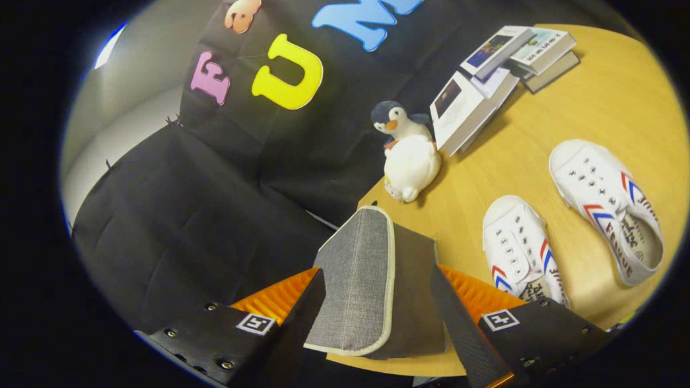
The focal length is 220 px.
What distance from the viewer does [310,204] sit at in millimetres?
1253

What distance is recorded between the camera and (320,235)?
117.8 cm

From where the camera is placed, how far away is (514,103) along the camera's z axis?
1.065 feet

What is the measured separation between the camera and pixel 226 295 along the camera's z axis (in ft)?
2.41

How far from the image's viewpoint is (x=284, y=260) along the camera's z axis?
1.01m

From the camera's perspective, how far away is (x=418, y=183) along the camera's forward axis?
501mm

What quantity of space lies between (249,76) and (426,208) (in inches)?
37.68

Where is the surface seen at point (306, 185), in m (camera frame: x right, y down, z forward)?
(-0.206, -0.053, 1.150)

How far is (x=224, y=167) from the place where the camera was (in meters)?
1.07

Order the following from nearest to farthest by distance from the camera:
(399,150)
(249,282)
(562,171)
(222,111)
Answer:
(562,171) → (399,150) → (249,282) → (222,111)

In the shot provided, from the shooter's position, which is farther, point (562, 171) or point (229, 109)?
point (229, 109)

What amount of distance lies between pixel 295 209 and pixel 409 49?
40.84 inches

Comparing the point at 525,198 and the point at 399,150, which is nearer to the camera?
the point at 525,198

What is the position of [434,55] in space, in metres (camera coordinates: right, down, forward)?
(0.288, -0.552, 0.552)

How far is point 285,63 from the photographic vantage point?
709 millimetres

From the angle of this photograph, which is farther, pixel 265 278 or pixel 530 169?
pixel 265 278

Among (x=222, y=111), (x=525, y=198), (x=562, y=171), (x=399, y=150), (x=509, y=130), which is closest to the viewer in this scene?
(x=562, y=171)

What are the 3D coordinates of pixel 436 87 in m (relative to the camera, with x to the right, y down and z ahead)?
(0.315, -0.443, 0.642)

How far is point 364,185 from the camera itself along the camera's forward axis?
1.06m

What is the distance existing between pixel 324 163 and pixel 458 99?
71.2 centimetres

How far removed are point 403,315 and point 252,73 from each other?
1.08 meters

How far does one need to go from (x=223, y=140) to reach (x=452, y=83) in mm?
1159

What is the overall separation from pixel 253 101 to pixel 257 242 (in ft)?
2.49
